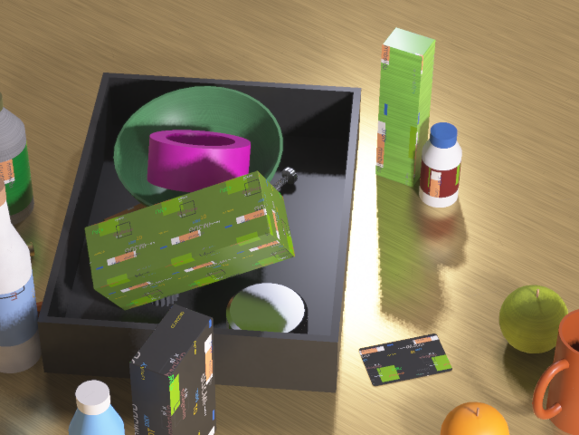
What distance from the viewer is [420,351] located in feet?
6.028

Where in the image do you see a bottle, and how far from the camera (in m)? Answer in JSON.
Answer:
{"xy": [441, 167], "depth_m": 1.958}

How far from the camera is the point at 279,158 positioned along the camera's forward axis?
1912mm

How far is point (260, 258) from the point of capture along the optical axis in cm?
181.6

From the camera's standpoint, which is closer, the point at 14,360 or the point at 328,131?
the point at 14,360

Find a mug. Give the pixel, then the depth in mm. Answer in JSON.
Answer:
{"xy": [562, 380], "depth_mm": 1721}

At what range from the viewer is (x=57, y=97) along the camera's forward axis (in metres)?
2.138

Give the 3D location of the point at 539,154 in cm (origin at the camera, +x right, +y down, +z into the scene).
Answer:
(29.2, -7.3, 206.7)

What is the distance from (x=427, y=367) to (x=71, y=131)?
54.5cm

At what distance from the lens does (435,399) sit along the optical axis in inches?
70.49

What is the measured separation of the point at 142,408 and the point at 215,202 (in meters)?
0.252

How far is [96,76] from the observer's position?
85.35 inches

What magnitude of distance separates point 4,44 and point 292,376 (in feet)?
2.211

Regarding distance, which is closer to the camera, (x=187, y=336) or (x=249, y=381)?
(x=187, y=336)

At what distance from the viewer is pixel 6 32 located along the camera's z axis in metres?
2.232

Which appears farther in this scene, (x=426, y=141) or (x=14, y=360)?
(x=426, y=141)

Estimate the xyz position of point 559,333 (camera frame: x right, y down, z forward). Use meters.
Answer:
(0.260, 0.111, 1.703)

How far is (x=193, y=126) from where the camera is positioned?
6.568ft

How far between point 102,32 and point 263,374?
630mm
